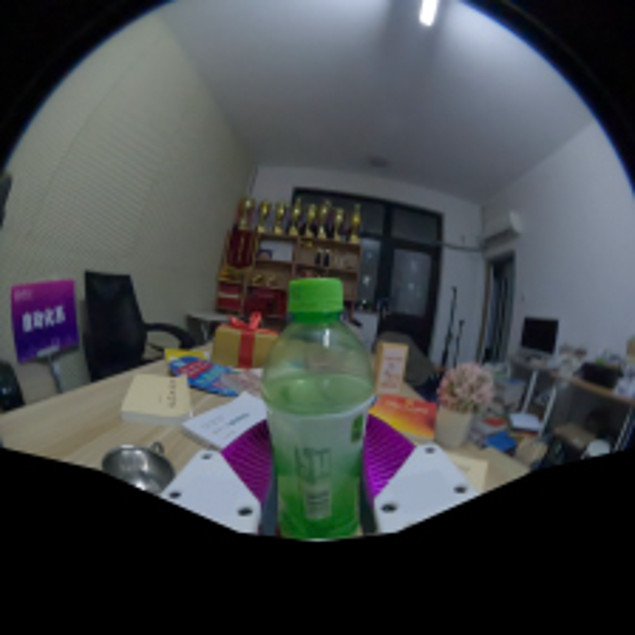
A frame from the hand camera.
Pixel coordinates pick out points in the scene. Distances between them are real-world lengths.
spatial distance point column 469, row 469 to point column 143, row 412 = 0.50 m
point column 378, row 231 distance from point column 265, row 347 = 3.15 m
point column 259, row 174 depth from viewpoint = 3.37 m
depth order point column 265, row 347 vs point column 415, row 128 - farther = point column 415, row 128
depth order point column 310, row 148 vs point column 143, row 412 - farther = point column 310, row 148
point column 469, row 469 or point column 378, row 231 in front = point column 469, row 469
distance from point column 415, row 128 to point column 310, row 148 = 1.45 m
